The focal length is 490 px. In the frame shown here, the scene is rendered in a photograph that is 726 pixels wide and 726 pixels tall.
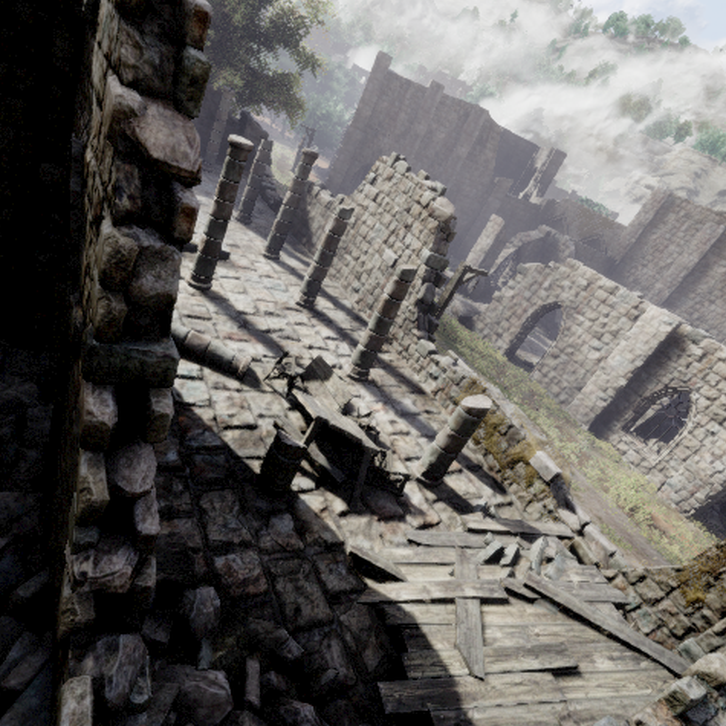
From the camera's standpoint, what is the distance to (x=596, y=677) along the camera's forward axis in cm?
712

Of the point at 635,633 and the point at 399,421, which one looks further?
the point at 399,421

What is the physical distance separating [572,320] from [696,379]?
576cm

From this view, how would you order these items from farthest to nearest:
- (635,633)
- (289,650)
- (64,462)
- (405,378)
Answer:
(405,378)
(635,633)
(289,650)
(64,462)

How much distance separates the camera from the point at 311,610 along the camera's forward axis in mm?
6811

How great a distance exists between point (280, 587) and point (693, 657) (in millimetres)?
6966

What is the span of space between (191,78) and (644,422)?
27.4m

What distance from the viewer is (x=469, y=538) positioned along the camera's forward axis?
931 centimetres

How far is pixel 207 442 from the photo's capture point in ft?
28.1

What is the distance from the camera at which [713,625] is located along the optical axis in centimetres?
857

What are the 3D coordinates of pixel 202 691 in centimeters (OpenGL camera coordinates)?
(-159, -323, -466)

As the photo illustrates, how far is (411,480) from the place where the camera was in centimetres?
1055

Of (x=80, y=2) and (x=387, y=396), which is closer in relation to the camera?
(x=80, y=2)

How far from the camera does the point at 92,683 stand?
3.42m

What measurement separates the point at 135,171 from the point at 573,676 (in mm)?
8288

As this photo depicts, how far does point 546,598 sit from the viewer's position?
26.9 feet

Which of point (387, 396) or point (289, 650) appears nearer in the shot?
point (289, 650)

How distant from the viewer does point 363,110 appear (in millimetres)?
42652

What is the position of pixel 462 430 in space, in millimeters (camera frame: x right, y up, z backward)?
(1954, -1345, -9924)

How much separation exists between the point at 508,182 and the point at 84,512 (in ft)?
158

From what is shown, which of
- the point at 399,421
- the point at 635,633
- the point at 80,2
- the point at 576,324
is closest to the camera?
the point at 80,2

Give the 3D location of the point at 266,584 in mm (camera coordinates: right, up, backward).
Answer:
(-1380, -3140, -6811)

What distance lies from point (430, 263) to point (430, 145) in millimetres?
33999
